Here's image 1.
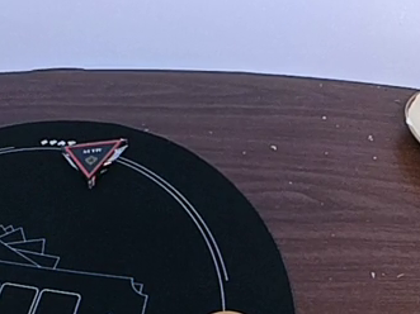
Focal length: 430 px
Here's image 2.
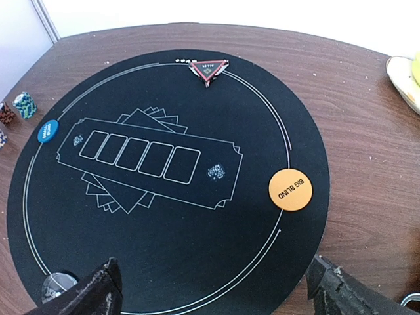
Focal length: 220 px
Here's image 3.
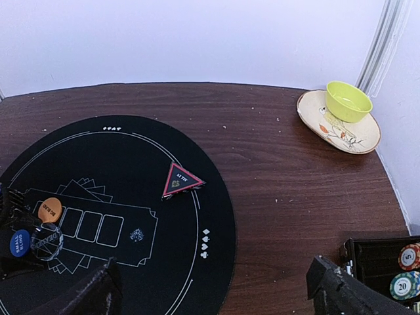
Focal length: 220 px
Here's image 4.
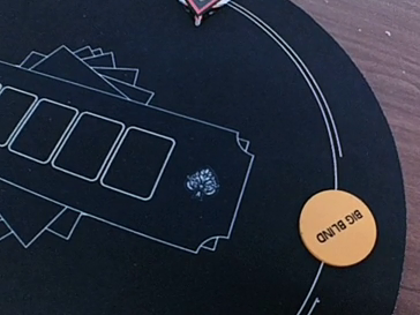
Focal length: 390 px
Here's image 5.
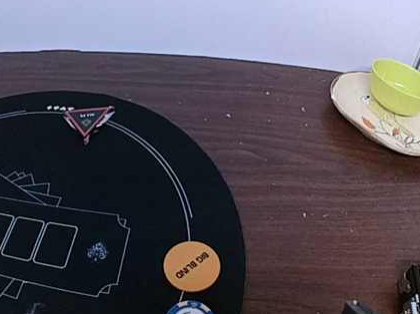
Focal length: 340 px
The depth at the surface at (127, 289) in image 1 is 30.3 cm.
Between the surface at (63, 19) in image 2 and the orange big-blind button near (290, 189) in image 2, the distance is 81.5 cm.
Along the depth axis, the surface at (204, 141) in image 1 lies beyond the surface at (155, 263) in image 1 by 12.4 cm.
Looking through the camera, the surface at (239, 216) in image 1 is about 35.9 cm away.
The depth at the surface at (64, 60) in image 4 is 28.1 cm.
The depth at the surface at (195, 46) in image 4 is 29.8 cm.
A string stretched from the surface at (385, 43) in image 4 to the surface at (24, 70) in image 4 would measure 31.3 cm.
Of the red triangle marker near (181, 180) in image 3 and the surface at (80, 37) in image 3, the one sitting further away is the surface at (80, 37) in image 3.
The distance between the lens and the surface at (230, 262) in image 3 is 25.7 cm.
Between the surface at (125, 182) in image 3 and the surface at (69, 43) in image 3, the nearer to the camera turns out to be the surface at (125, 182) in image 3.
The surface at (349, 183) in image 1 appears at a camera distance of 39.6 cm.
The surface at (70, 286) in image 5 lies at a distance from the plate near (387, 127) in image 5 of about 44.5 cm.
